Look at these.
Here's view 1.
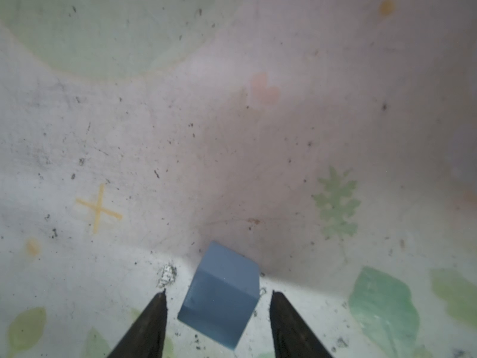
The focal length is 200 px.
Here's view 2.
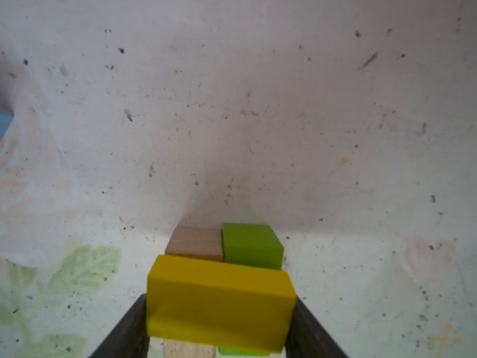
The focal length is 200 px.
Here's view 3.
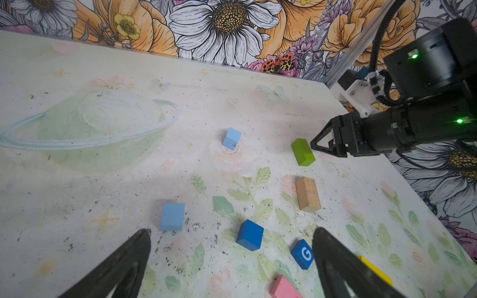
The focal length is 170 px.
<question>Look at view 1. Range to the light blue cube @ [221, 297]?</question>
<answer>87 millimetres.</answer>
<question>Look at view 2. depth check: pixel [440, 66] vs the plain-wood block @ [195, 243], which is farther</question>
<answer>Pixel [440, 66].</answer>
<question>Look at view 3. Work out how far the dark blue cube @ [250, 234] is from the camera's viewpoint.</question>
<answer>255 millimetres.</answer>
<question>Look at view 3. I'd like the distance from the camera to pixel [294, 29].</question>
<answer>594 millimetres.</answer>
